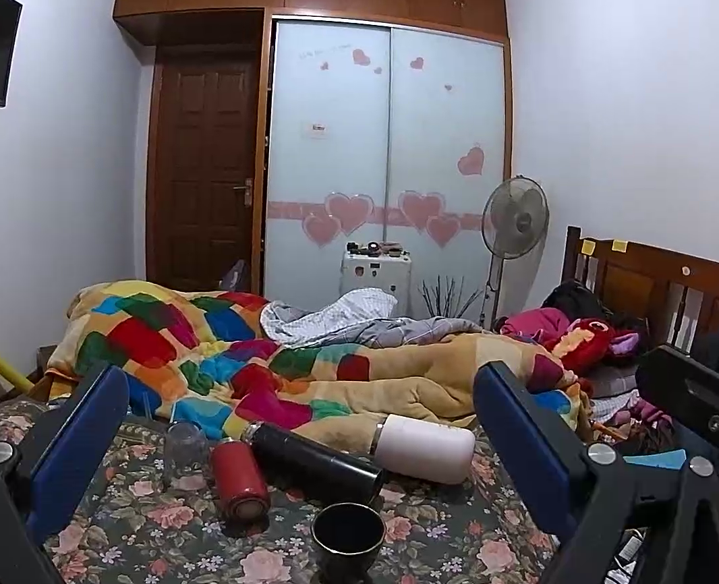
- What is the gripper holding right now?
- The gripper isn't holding anything; its jaws are open.
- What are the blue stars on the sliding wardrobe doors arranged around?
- They are pink hearts, not blue stars.
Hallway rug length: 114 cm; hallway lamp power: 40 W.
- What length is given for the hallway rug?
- 114 cm
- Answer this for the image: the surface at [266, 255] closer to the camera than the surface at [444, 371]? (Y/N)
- N.
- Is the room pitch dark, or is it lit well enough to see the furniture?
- Lit well enough to see
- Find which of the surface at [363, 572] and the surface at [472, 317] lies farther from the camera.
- The surface at [472, 317].
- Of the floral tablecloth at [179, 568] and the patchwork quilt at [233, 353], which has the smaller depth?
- The floral tablecloth.
